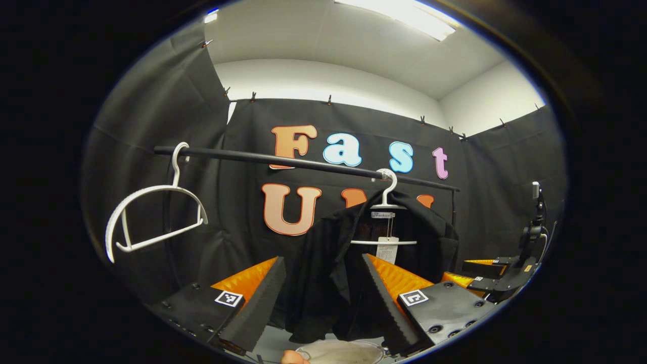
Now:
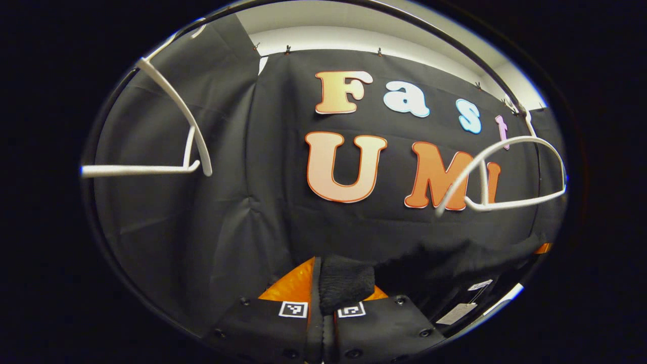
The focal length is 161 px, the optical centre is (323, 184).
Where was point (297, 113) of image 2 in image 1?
[256, 165]
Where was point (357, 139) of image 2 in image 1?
[299, 190]
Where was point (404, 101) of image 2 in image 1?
[340, 153]
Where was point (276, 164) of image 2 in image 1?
[241, 205]
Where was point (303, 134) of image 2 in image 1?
[260, 184]
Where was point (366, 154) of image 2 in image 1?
[306, 201]
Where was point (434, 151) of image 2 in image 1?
[360, 195]
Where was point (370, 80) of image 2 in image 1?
[314, 134]
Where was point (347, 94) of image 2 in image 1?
[294, 150]
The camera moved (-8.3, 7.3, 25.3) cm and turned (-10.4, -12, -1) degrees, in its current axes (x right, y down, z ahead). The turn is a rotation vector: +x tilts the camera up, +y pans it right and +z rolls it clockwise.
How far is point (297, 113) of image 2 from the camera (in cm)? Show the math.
Same point in image 1: (256, 165)
Lens distortion: too large to triangulate
Depth ≈ 67.3 cm
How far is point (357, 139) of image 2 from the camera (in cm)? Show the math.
Same point in image 1: (299, 190)
Lens distortion: too large to triangulate
Depth ≈ 59.9 cm
